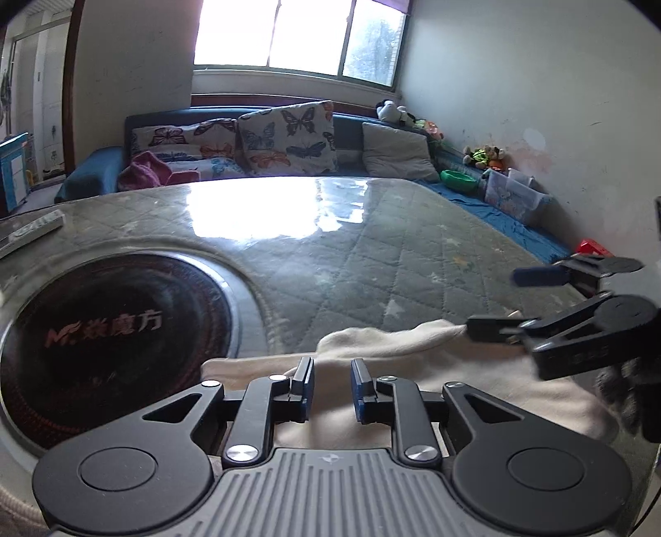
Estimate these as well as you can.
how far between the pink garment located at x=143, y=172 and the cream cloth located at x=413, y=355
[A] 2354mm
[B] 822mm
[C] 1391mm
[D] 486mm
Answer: C
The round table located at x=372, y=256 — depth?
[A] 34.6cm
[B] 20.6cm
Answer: A
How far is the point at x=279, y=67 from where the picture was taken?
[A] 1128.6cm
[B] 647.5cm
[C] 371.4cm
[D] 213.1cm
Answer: D
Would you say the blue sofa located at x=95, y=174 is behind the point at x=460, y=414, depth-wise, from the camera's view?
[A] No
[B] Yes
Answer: B
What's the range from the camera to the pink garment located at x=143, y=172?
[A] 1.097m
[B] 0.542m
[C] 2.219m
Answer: A
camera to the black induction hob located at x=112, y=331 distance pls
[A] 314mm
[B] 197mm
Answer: B
